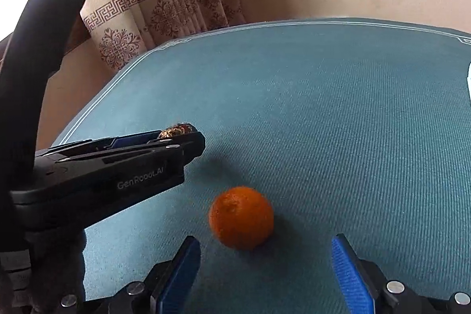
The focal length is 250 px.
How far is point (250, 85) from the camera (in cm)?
27.0
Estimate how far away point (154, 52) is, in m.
0.462
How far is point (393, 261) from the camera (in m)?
0.124
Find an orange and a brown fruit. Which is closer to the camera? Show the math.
Orange: at (242, 218), depth ≈ 12.8 cm
Brown fruit: at (178, 131), depth ≈ 17.3 cm
Compare the depths: 12.8 < 17.3
Answer: orange
